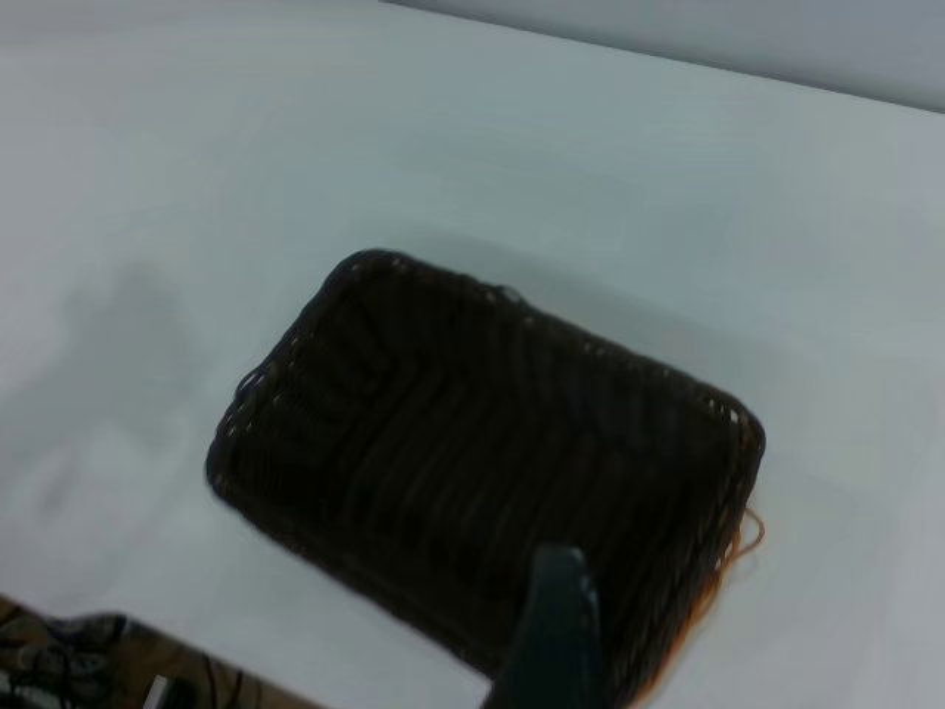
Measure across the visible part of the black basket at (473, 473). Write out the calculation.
True size ≈ 31.8 cm
Edge pixels: (263, 362), (716, 588)
Apparent size = √((716 - 263)² + (588 - 362)²) = 506 px
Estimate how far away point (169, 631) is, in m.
0.68
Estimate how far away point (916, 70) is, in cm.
70.9
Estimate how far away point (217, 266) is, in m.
0.80
